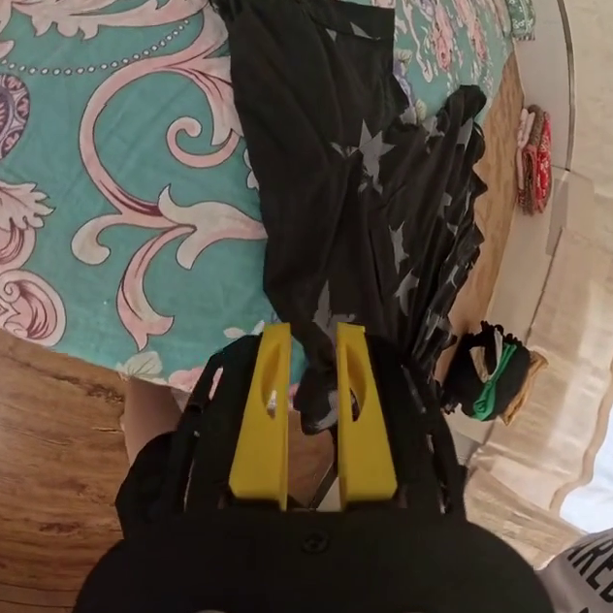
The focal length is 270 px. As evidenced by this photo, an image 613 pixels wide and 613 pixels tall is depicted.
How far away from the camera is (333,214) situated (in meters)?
0.206

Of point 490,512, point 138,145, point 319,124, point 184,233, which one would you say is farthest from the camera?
point 490,512

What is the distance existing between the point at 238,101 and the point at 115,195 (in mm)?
93

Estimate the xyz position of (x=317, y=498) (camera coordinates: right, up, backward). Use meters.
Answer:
(0.072, -1.451, -1.763)

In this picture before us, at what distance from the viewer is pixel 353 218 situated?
0.237 metres

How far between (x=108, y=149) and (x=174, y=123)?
0.127ft

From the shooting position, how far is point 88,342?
0.123 meters

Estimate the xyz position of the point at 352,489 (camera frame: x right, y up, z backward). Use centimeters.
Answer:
(1.1, -4.6, -5.8)

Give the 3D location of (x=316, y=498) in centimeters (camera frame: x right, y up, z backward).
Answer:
(6.5, -145.4, -176.8)

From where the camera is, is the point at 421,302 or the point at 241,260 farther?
the point at 421,302

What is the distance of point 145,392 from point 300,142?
0.470 meters

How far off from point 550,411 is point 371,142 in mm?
1618

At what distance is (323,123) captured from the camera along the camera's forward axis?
18.1 cm

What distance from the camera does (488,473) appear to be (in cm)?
109.4

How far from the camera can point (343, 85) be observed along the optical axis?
0.610ft

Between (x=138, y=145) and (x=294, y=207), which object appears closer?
(x=138, y=145)

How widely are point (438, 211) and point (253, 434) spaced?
1.411ft

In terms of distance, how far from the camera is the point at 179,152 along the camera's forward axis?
0.426ft

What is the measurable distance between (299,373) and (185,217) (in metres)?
0.165

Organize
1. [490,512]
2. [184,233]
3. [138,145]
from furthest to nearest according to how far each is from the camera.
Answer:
[490,512] > [184,233] > [138,145]

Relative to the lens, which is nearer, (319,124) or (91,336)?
(91,336)

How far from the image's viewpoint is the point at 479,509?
1.023 m

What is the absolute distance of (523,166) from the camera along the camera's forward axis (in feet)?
3.839
